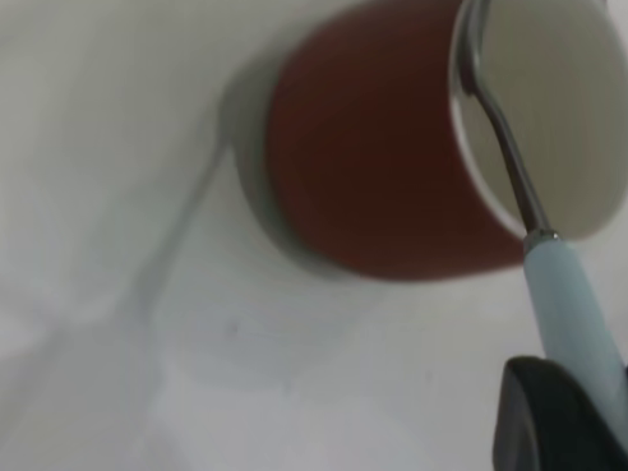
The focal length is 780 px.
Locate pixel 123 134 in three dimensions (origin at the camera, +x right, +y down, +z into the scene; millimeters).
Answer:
(-59, -31, 241)

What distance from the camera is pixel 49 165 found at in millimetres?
227

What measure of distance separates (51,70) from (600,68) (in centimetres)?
16.4

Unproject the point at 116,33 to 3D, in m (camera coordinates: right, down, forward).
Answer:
(-0.061, -0.063, 0.242)

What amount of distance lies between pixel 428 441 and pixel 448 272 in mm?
96

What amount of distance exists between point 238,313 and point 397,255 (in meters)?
0.06

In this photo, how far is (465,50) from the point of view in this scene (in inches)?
7.82

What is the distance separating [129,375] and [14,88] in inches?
3.59

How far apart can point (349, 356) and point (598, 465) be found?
194mm

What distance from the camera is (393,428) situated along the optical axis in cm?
29.6

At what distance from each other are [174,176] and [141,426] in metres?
0.08

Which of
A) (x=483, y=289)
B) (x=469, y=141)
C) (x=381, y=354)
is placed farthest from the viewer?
(x=483, y=289)

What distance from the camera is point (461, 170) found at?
0.651 ft

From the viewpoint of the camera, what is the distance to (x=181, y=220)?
251 millimetres

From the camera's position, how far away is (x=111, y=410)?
0.765 ft

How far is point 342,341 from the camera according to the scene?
0.934ft

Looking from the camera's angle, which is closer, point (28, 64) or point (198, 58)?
point (28, 64)

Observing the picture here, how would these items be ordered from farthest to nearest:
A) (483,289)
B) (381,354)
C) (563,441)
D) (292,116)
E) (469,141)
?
1. (483,289)
2. (381,354)
3. (292,116)
4. (469,141)
5. (563,441)

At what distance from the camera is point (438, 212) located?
0.21m

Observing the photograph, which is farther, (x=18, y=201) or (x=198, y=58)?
(x=198, y=58)

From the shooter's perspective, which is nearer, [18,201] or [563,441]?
[563,441]

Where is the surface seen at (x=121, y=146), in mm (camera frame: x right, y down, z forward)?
(-59, -28, 241)

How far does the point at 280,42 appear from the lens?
278mm
